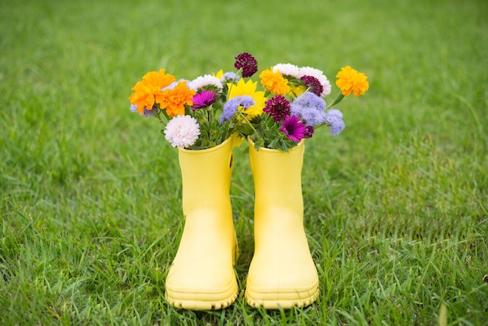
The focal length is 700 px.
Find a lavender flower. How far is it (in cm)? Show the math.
Location: (309, 108)
Edge pixels: (295, 99), (324, 119)
Span in the image = √((324 − 295)² + (119 − 99)²) = 35 px
Actual span ≈ 5.2 cm
Depth = focal length × actual span ÷ span in the image = 700 × 5.2 ÷ 35 = 104.0 cm
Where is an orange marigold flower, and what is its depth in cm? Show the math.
Location: (150, 89)
Edge pixels: (135, 104), (165, 71)
Span in the image = √((165 − 135)² + (104 − 71)²) = 45 px
Actual span ≈ 6.2 cm
Depth = focal length × actual span ÷ span in the image = 700 × 6.2 ÷ 45 = 96.4 cm
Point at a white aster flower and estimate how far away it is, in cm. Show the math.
Location: (182, 131)
Edge pixels: (166, 139), (198, 124)
Span in the image = √((198 − 166)² + (139 − 124)²) = 35 px
Actual span ≈ 4.8 cm
Depth = focal length × actual span ÷ span in the image = 700 × 4.8 ÷ 35 = 96.0 cm
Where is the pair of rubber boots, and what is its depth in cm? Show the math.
Location: (219, 239)
Edge pixels: (247, 301), (250, 145)
Span in the image = √((250 − 247)² + (301 − 145)²) = 156 px
Actual span ≈ 22.4 cm
Depth = focal length × actual span ÷ span in the image = 700 × 22.4 ÷ 156 = 100.5 cm
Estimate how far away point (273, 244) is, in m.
1.006
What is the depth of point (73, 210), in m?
1.221
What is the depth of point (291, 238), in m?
1.016
